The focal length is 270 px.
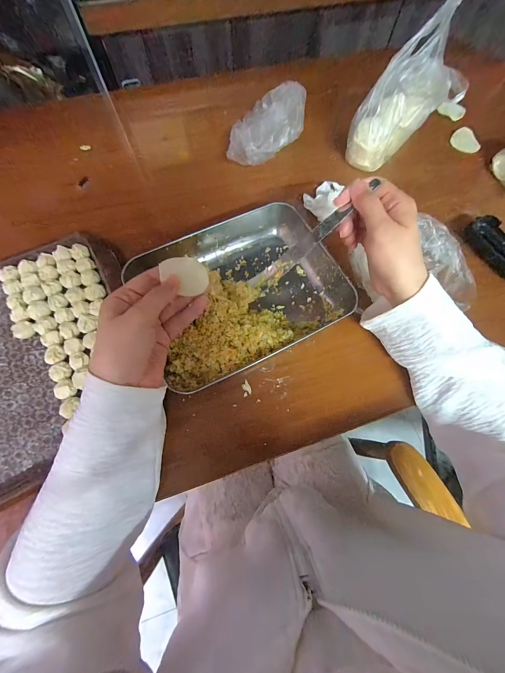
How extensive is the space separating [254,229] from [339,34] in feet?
2.334

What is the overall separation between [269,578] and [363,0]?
1152mm

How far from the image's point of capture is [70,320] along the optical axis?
345mm

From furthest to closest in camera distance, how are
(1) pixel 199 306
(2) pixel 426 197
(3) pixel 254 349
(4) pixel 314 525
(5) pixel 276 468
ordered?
1. (5) pixel 276 468
2. (2) pixel 426 197
3. (4) pixel 314 525
4. (3) pixel 254 349
5. (1) pixel 199 306

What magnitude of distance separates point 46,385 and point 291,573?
1.142 feet

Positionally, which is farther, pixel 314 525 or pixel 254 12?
pixel 254 12

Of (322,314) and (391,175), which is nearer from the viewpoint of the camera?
(322,314)

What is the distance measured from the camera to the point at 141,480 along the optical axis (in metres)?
0.261

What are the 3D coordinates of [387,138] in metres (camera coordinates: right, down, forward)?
(0.214, -0.314, 0.416)

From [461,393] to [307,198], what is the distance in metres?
0.345

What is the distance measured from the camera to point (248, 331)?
313mm

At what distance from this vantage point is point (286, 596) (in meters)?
0.261

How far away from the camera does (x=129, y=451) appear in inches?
9.37

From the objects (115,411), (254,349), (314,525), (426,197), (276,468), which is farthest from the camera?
(276,468)

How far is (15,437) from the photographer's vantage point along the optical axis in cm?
31.0

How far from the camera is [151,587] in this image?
3.675ft

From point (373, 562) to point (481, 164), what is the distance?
638 millimetres

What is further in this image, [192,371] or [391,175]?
[391,175]

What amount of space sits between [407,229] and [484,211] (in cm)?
34.6

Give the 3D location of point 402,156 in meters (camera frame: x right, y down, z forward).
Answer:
(0.283, -0.340, 0.497)

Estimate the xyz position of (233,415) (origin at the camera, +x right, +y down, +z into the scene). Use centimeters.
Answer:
(-2.3, 9.4, 32.6)

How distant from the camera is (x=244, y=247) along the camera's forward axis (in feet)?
1.329

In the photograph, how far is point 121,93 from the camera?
2.082 ft
